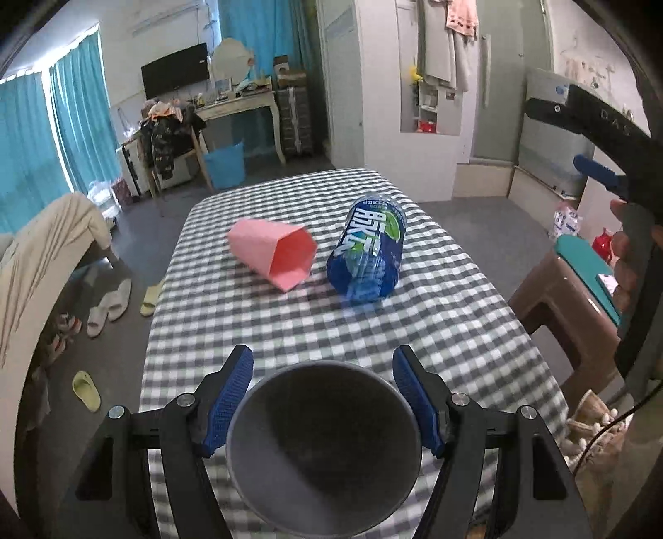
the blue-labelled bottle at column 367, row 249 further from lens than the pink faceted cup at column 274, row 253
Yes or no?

no

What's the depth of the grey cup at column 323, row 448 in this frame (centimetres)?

~9.2 cm

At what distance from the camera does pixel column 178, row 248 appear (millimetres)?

~360 mm

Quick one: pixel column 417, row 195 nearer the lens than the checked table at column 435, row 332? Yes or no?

no

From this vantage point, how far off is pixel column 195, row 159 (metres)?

~2.131 m

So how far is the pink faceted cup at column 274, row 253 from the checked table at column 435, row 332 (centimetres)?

~17.2 cm

